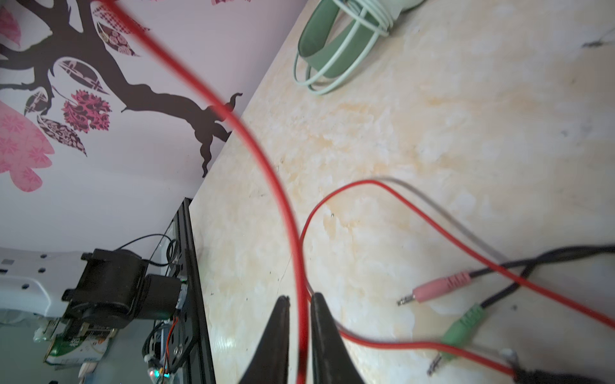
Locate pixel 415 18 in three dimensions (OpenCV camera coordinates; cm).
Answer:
(13.7, -17.9, 25.0)

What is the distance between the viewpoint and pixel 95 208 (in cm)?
54.5

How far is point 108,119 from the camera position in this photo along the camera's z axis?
49.8cm

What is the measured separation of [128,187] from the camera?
564mm

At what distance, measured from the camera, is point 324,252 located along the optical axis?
0.703ft

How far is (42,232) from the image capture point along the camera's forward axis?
0.514 m

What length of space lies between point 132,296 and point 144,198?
359 millimetres

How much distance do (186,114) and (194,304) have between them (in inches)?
17.15

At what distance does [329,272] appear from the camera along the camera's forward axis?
0.201m

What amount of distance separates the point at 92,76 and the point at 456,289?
0.686m

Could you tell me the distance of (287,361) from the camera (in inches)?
2.84

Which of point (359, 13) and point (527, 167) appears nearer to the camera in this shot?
point (527, 167)

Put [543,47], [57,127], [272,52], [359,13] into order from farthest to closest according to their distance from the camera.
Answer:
[272,52] → [57,127] → [359,13] → [543,47]

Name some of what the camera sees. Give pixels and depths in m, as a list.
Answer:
- green plug (462, 327): 0.124 m
- pink plug (439, 287): 0.138 m

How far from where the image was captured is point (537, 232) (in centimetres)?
11.9

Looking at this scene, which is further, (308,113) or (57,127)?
(57,127)

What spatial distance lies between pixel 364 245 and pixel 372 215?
0.026 metres

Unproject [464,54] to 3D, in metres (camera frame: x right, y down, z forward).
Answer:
(0.147, -0.106, 0.191)
